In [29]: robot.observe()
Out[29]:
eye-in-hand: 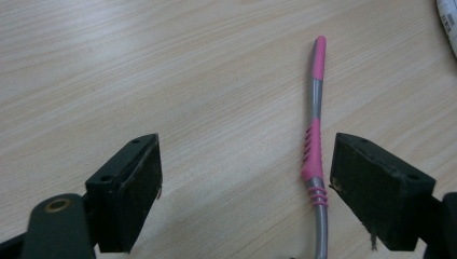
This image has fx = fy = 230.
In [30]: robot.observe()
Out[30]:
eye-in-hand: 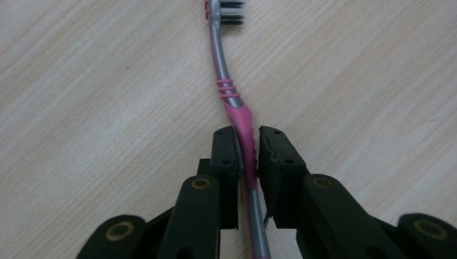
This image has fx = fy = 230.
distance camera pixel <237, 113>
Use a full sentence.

The distance from the camera to pixel <237, 113> is 9.3 cm.

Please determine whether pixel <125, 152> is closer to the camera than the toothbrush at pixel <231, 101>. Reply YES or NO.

NO.

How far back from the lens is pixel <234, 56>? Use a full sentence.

Along the camera's viewing axis, pixel <234, 56> is 11.8 cm out.

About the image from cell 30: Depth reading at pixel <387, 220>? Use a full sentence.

The camera sees pixel <387, 220> at a depth of 12.1 cm.

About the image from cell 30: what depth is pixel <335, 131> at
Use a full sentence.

The distance from the camera to pixel <335, 131> is 12.0 cm.

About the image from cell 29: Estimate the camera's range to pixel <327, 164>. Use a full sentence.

Pixel <327, 164> has a depth from the camera of 14.1 cm.

